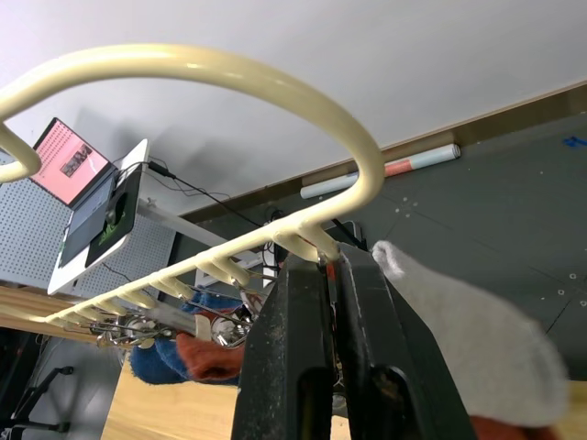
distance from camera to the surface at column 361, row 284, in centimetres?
7.3 cm, roughly.
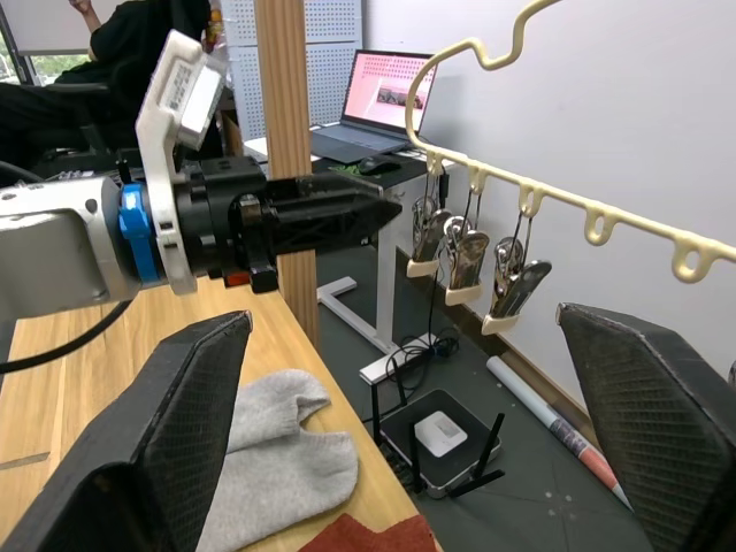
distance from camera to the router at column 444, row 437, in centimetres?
105.4 cm, roughly.
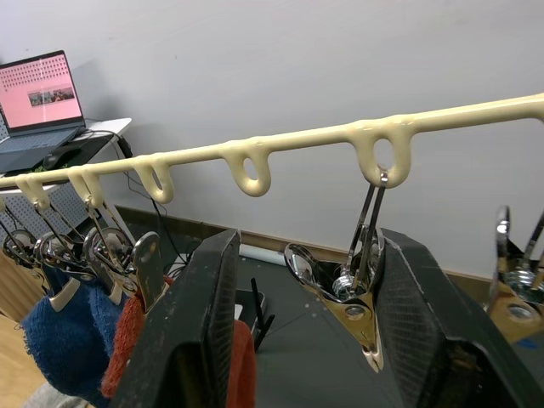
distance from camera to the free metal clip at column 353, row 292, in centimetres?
9.8 cm, roughly.
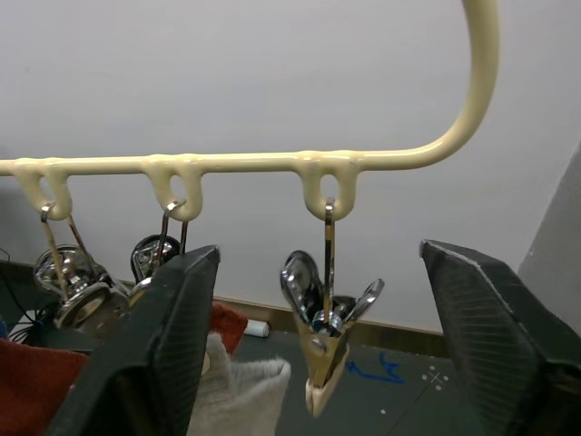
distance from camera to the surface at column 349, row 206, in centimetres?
13.6 cm, roughly.
